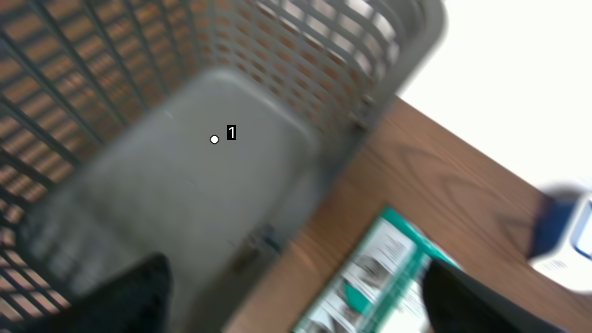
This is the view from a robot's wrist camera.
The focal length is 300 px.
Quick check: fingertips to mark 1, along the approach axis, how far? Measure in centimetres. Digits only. 36.0
